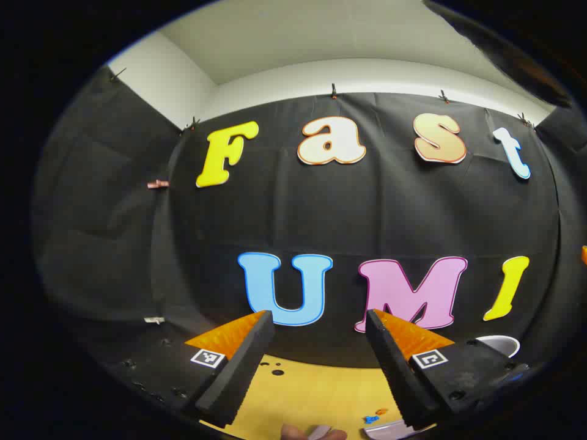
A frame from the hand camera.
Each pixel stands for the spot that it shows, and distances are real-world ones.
The direct distance between the point at <396, 154> and the point at <387, 152> works out to 28mm.
Of the point at <396, 154> and the point at <317, 109>, the one in front from the camera's view is the point at <396, 154>.
From the viewpoint of this photo, the point at <387, 152> is 513mm away.
Measured in 3D, the distance from the point at <221, 92> to the point at <317, 109> is 574mm.
The distance from the camera to the point at <232, 161> is 649mm.
From the camera's viewpoint, the closer of the point at <317, 121> and the point at <221, 92> is the point at <317, 121>.
